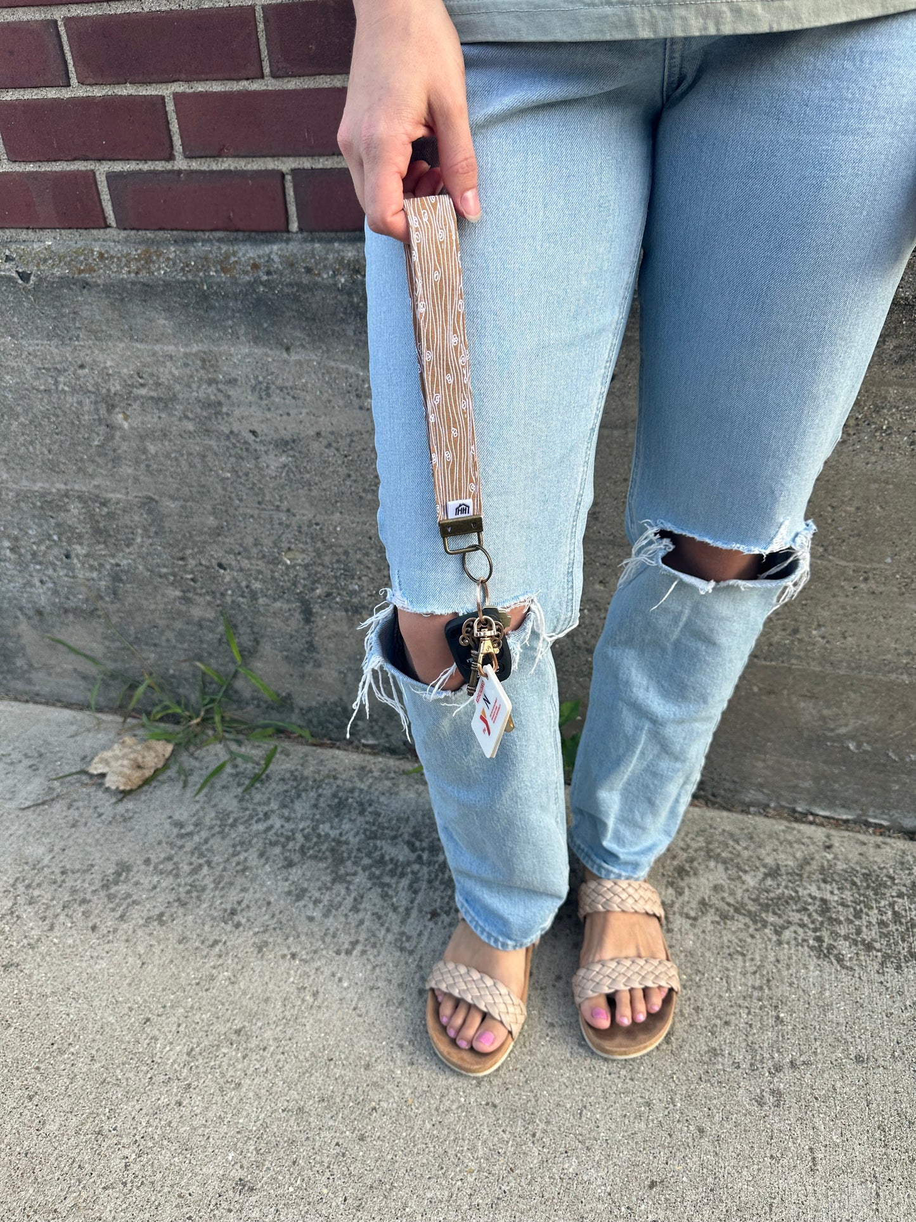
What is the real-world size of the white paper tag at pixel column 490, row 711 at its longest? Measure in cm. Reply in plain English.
I'd guess 5.6 cm.

